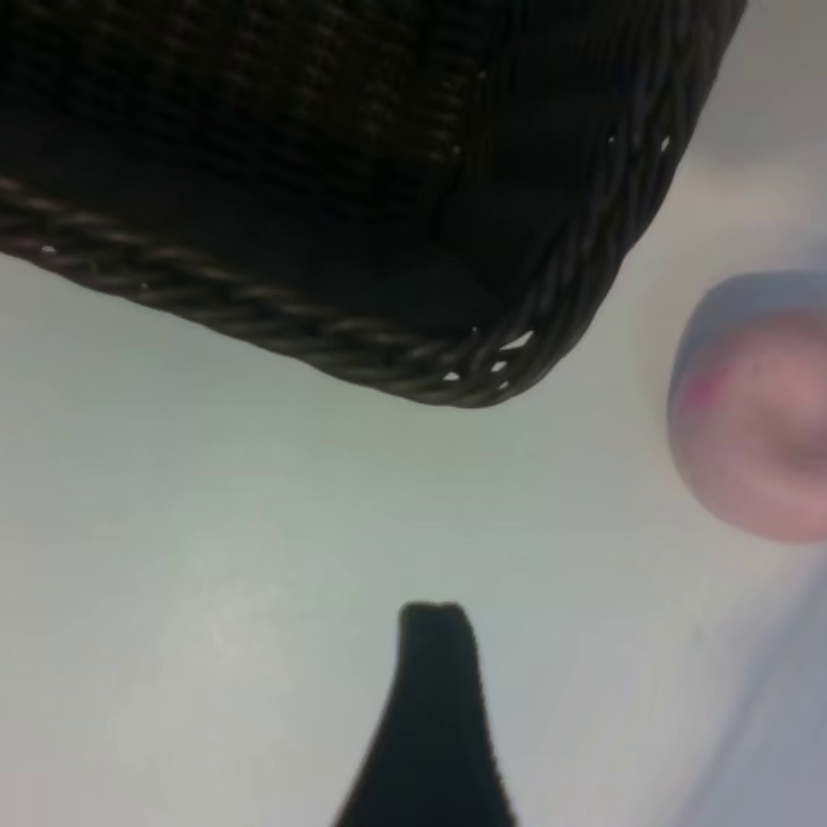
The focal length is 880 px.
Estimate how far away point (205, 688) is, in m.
0.23
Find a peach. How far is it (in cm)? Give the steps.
Position in the image: (771, 416)
Edge pixels: (761, 319), (761, 534)
Size in the image = 534 - 319 = 215 px
Physical size ~ 4.9 cm
Distance = focal length * physical size / size in the image = 880 * 4.9 / 215 = 20.1 cm
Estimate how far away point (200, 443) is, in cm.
23.2
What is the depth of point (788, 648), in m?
0.22
